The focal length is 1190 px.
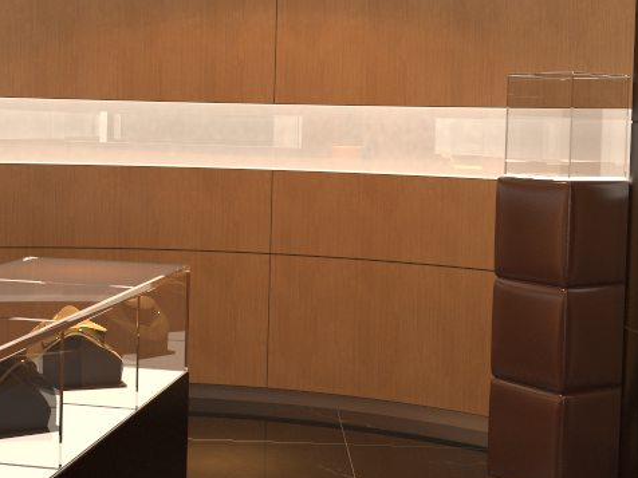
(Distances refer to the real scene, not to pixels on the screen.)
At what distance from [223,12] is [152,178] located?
3.66 feet

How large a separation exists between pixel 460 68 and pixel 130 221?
2.21 meters

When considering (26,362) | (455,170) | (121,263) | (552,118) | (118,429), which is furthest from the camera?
(455,170)

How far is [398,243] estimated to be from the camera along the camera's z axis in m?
7.07

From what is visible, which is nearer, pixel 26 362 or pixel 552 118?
pixel 26 362

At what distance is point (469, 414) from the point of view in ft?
23.0

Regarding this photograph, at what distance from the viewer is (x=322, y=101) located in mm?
7159

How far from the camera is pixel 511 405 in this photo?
581cm

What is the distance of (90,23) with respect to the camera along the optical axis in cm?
716

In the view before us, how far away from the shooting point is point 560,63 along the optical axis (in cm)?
648

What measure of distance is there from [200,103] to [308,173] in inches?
31.5

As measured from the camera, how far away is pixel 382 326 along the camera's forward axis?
23.5 feet

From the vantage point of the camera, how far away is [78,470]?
3.05 meters

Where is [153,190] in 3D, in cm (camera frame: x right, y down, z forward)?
(-103, -30, 731)

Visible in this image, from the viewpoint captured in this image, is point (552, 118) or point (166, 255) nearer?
point (552, 118)

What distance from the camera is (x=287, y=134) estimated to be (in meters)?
7.23

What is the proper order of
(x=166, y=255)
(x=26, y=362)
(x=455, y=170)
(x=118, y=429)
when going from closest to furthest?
(x=26, y=362), (x=118, y=429), (x=455, y=170), (x=166, y=255)

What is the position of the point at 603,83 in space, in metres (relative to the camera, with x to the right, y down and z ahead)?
(1.32, -0.73, 5.61)

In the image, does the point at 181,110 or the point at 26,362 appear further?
the point at 181,110

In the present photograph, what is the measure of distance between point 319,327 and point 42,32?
2.47 m

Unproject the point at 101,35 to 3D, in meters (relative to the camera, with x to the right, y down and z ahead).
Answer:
(-1.34, -1.25, 7.18)

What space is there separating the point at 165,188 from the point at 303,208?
0.87m

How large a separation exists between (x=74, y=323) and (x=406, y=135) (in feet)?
14.0
